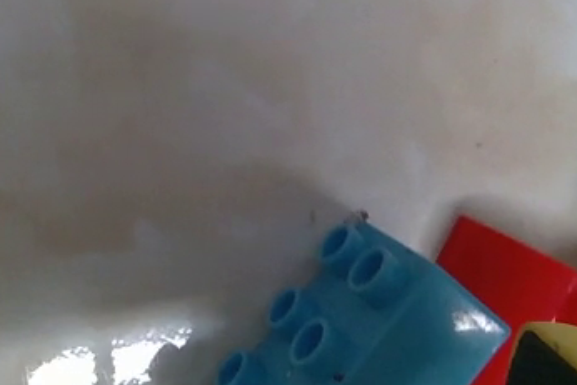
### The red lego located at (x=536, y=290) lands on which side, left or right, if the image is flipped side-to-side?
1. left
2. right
1

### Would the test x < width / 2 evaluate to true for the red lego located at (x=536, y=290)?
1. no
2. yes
1

